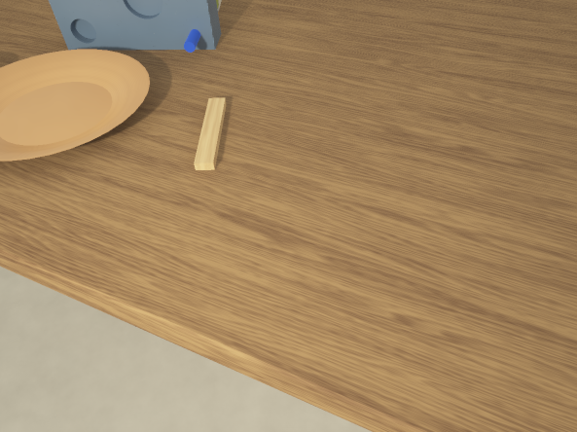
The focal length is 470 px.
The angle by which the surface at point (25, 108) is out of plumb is 90 degrees.
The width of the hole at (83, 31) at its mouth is 3.1 cm.
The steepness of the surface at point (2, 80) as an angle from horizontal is 24 degrees.
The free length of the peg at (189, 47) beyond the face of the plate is 3.2 cm.
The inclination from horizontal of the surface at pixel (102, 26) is 90 degrees.
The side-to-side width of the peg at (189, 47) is 1.3 cm.
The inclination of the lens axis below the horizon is 47 degrees.
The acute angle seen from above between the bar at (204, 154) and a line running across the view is 90 degrees.
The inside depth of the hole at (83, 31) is 1.2 cm.
